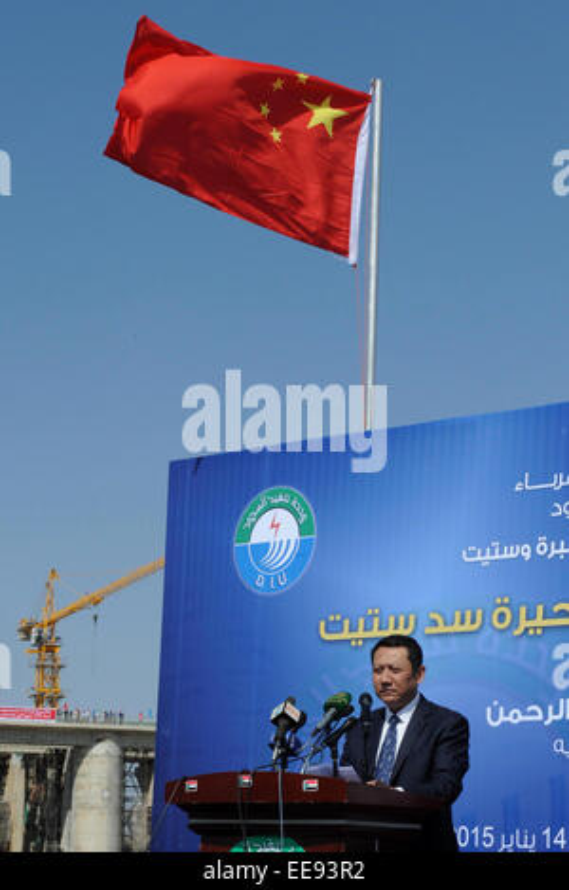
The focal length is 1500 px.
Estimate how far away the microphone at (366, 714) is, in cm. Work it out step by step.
Opposite edges: (365, 692), (365, 731)
Actual size parallel to the image plane ≈ 37.0 cm
Size in the image = 731 - 692 = 39 px
Distance = focal length · actual size / size in the image = 1500 · 37.0 / 39 = 1423.1 cm
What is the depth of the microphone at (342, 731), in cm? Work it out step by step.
Opposite edges: (353, 711), (325, 743)
Actual size parallel to the image plane ≈ 32.2 cm
Size in the image = √((353 - 325)² + (743 - 711)²) = 43 px
Distance = focal length · actual size / size in the image = 1500 · 32.2 / 43 = 1123.3 cm
